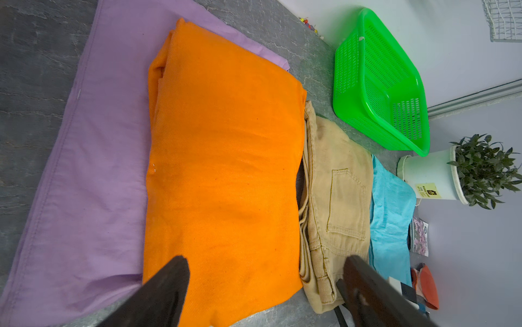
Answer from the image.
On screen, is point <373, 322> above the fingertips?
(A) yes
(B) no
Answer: B
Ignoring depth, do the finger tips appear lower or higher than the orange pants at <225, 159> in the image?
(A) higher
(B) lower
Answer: B
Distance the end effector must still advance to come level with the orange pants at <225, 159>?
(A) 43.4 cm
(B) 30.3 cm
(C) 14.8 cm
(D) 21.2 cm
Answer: C
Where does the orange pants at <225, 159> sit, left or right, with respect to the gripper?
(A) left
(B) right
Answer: A
